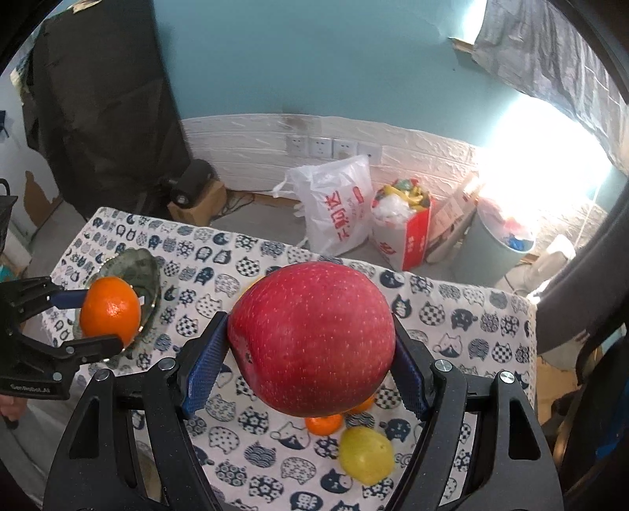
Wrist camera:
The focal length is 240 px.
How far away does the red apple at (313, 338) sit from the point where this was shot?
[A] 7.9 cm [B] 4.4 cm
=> A
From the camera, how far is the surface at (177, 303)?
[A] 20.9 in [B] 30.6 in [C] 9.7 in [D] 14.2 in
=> D
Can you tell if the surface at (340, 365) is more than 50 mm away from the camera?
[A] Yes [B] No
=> A
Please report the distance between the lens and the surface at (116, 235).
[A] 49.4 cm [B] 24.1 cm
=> A
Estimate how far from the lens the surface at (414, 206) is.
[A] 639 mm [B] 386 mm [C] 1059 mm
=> A
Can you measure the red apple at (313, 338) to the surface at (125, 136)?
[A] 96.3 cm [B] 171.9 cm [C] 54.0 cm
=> A
